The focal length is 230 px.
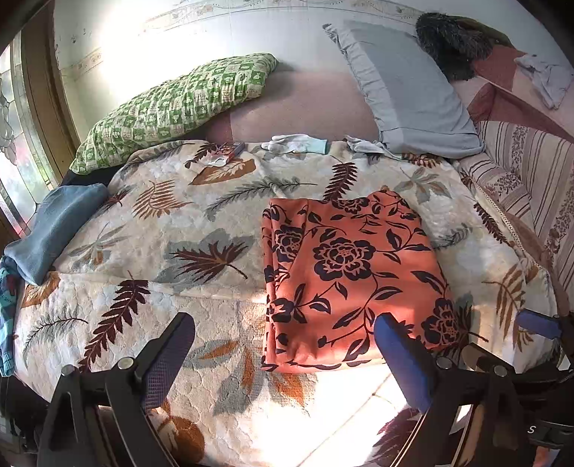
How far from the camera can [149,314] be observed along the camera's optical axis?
257 mm

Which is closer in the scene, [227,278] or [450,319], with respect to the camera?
[450,319]

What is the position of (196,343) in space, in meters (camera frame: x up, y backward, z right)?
(-0.129, -0.235, -0.108)

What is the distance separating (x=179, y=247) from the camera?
35.3 cm

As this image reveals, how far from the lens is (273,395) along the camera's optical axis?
0.195m

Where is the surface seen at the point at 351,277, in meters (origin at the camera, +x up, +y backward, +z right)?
(-0.049, -0.252, 0.073)

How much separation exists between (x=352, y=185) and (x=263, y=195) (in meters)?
0.191

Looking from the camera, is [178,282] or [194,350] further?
[178,282]

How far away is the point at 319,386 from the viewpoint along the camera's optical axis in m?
0.199

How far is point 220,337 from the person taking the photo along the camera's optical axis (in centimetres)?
24.3

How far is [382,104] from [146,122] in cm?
64.4

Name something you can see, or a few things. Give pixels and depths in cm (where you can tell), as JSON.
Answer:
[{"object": "leaf-patterned blanket", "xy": [171, 233], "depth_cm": 37.7}, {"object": "small packet", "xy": [227, 152], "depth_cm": 57.3}, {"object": "blue cloth", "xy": [55, 229]}, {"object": "grey-blue pillow", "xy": [407, 90], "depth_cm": 48.0}, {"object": "green checked pillow", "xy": [179, 105], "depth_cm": 50.6}]

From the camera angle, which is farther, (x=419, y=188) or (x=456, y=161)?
(x=456, y=161)

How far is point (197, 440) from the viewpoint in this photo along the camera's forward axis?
6.16 inches

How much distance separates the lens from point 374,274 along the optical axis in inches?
9.92

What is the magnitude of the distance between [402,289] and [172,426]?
306 millimetres

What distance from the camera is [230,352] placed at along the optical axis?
0.230 metres

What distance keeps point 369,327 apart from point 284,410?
0.406 ft
